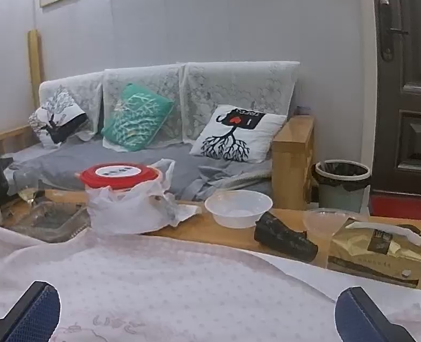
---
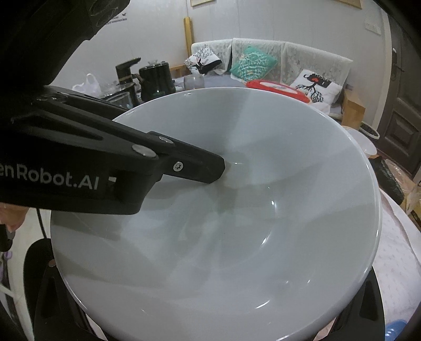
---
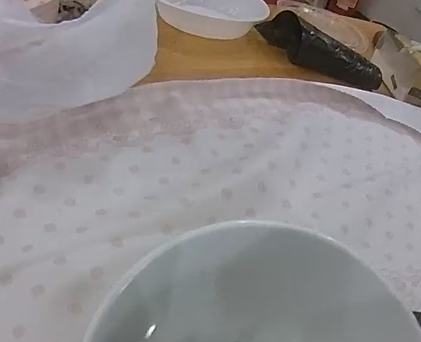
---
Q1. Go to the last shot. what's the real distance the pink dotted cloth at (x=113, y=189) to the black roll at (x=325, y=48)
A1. About 29 centimeters

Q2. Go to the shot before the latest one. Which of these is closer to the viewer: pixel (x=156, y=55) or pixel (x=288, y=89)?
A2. Pixel (x=288, y=89)

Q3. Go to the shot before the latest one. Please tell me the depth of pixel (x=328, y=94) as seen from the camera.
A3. About 84 centimeters

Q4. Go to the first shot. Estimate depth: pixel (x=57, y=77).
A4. About 225 centimeters

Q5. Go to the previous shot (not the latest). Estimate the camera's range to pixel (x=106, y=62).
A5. About 104 centimeters

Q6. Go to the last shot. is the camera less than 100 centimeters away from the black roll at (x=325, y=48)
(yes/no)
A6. Yes

